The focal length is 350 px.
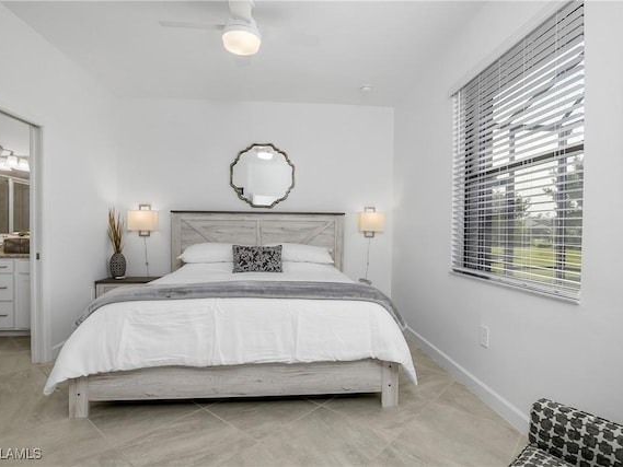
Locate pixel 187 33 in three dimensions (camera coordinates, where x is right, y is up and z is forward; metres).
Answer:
(-0.96, 1.55, 2.77)

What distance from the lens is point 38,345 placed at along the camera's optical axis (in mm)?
3018

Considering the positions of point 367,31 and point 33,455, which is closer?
point 33,455

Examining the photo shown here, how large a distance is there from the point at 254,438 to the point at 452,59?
3.03 meters

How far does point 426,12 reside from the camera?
8.08 feet

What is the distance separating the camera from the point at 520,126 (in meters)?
2.08

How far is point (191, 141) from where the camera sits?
13.9 ft

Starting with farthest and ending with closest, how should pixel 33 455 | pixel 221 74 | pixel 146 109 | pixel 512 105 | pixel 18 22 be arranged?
pixel 146 109 > pixel 221 74 > pixel 18 22 > pixel 512 105 > pixel 33 455

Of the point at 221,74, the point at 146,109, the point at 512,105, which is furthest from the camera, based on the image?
the point at 146,109

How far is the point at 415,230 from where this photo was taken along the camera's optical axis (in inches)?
142

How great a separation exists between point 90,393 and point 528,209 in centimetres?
276

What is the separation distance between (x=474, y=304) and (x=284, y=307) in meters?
1.35

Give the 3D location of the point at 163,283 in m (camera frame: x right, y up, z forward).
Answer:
(-1.11, -0.38, 2.68)

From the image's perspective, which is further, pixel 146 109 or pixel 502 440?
pixel 146 109

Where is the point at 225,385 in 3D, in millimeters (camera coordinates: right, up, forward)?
(-524, -923, 2160)

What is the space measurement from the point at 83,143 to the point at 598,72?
158 inches

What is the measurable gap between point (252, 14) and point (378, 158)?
2.33 meters

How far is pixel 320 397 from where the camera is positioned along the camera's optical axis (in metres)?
2.36

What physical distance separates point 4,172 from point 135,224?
153 cm

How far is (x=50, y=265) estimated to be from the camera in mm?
3081

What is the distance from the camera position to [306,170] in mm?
4353

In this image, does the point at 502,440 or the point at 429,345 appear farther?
the point at 429,345

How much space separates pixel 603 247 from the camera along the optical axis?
1.51 m
